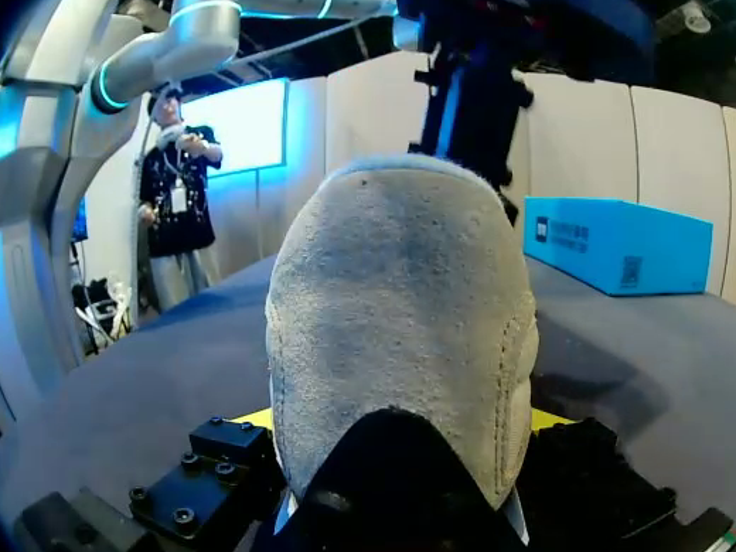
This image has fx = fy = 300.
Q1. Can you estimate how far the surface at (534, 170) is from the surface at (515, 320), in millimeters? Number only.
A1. 2065

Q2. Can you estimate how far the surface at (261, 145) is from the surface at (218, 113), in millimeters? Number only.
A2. 471

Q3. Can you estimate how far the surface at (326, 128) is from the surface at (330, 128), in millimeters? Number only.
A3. 39

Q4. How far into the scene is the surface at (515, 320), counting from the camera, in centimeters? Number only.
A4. 5.7

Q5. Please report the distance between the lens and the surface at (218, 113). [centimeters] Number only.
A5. 173.8

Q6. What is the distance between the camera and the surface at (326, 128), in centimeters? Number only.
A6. 188.8

